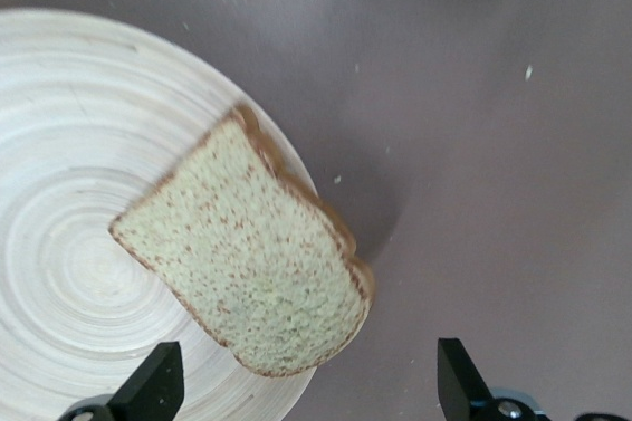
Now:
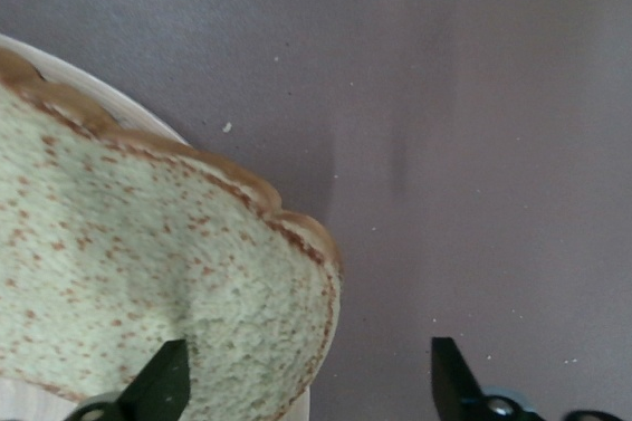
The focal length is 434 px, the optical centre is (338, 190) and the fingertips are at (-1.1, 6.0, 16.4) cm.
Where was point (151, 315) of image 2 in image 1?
[252, 280]
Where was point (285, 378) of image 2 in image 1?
[311, 352]
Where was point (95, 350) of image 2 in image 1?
[211, 284]
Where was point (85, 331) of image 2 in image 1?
[212, 271]
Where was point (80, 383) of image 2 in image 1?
[193, 298]
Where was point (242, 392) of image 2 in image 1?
[282, 348]
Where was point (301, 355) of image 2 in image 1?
[326, 344]
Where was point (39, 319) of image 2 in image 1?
[191, 253]
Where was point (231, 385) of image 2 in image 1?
[277, 341]
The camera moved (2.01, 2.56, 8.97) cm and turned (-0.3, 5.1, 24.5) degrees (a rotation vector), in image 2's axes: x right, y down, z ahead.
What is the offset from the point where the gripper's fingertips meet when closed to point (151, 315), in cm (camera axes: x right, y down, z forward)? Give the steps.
In image 1: (252, 280)
Lens distortion: small
Without the rotation = (252, 280) rotated by (0.3, -5.1, -24.5) degrees = (258, 315)
Parallax in x = 258 − 151 = 107 px
Pixels from centre = 258 − 338 = -80 px
Depth = (focal length × move right − pixels from centre × move ahead) ÷ parallax = (434 × 2.01 − (-80) × 8.97) ÷ 107 = (872.34 − (-717.6)) ÷ 107 = 1589.94 ÷ 107 = 14.9 cm
Right of the camera = (x − centre x) × depth ÷ focal length = (151 − 338) × 14.9 ÷ 434 = -6.4 cm
Down from the camera = (y − centre y) × depth ÷ focal length = (315 − 190) × 14.9 ÷ 434 = 4.3 cm
From the fingertips = (right, down, depth) − fingertips = (-6.4, 4.3, 14.9) − (-1.1, 6.0, 16.4) = (-5.3, -1.7, -1.5) cm
If I closed now, would that point be between the fingertips? no
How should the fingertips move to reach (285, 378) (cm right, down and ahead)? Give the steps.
In image 1: (311, 352)
Lens distortion: small
Without the rotation = (311, 352) rotated by (0.3, -5.1, -24.5) degrees = (343, 355)
Parallax in x = 343 − 285 = 58 px
Pixels from centre = 343 − 338 = 5 px
Depth = (focal length × move right − pixels from centre × move ahead) ÷ parallax = (434 × 2.01 − 5 × 8.97) ÷ 58 = (872.34 − 44.85) ÷ 58 = 827.49 ÷ 58 = 14.3 cm
Right of the camera = (x − centre x) × depth ÷ focal length = (285 − 338) × 14.3 ÷ 434 = -1.7 cm
Down from the camera = (y − centre y) × depth ÷ focal length = (378 − 190) × 14.3 ÷ 434 = 6.2 cm
From the fingertips = (right, down, depth) − fingertips = (-1.7, 6.2, 14.3) − (-1.1, 6.0, 16.4) = (-0.6, 0.2, -2.1) cm
If I closed now, would that point be between the fingertips? yes
